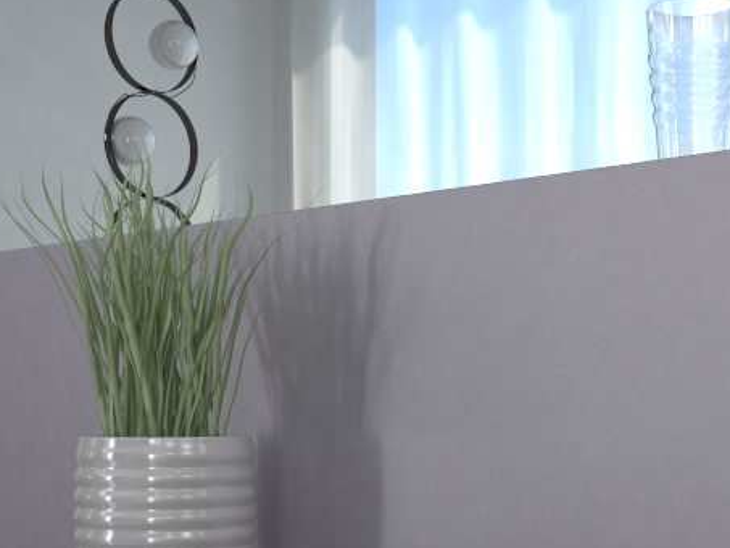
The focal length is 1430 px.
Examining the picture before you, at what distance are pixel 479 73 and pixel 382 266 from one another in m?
3.93

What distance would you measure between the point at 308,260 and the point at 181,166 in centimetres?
440

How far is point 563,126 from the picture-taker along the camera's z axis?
4.76 m

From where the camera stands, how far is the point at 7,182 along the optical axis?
507 cm

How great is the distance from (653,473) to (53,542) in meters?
0.76

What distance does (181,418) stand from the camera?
1148 mm

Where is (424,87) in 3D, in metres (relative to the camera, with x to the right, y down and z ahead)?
(0.22, -0.67, 5.21)

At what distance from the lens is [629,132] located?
4580 millimetres

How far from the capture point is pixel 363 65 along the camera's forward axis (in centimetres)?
545

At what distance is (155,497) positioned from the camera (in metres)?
1.12

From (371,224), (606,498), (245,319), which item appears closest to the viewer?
(606,498)

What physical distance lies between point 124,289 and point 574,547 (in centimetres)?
41

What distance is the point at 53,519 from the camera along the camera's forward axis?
1.53m

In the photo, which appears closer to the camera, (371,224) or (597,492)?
(597,492)

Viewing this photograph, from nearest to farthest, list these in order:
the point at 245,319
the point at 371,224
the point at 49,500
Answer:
the point at 371,224, the point at 245,319, the point at 49,500

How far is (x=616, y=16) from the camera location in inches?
186

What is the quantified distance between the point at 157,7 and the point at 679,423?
483 centimetres

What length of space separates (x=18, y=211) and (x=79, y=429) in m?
3.72

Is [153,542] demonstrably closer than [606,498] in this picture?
No

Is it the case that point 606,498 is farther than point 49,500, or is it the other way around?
point 49,500

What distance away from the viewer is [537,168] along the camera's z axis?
192 inches

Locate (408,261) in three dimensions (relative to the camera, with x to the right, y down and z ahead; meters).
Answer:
(0.04, -0.01, 1.19)

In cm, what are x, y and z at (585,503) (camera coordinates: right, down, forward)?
(16, 17, 104)
